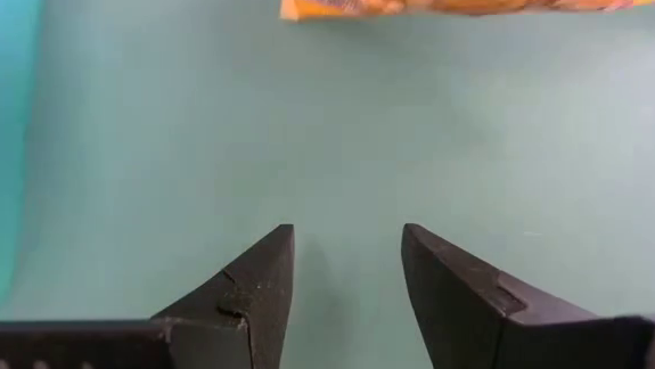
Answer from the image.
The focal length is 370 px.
pixel <479, 64> distance from lens (cm) = 15
pixel <611, 71> distance from lens (cm) = 14
pixel <433, 87> distance from lens (cm) = 14
pixel <557, 43> distance from lens (cm) = 15
pixel <335, 314> distance from lens (cm) = 12
pixel <256, 113> distance from lens (cm) = 14
